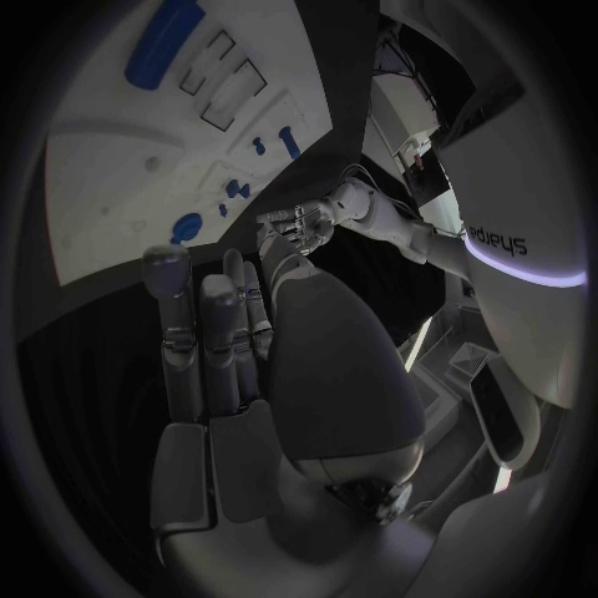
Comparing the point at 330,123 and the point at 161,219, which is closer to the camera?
the point at 161,219

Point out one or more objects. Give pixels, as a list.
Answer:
- board (112, 163)

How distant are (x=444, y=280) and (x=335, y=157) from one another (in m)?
1.556

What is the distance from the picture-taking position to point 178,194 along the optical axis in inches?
7.69

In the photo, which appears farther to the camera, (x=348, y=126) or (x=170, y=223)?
(x=348, y=126)

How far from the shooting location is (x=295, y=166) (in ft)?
1.142

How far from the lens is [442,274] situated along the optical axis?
47.75 inches

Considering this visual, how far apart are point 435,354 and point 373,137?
10.101 feet

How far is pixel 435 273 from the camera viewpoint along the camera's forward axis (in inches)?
47.91

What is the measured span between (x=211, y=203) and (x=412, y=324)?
1.569 metres

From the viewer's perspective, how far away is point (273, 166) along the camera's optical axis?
0.971ft

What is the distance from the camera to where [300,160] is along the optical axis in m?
0.335

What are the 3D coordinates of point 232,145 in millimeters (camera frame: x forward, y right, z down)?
(189, -89, -174)

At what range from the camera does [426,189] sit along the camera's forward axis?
1.213 m

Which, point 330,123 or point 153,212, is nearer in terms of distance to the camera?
point 153,212

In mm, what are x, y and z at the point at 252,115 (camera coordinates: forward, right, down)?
(161, -55, -187)

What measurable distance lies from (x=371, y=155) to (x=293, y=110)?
154.7cm

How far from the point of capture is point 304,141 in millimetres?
271
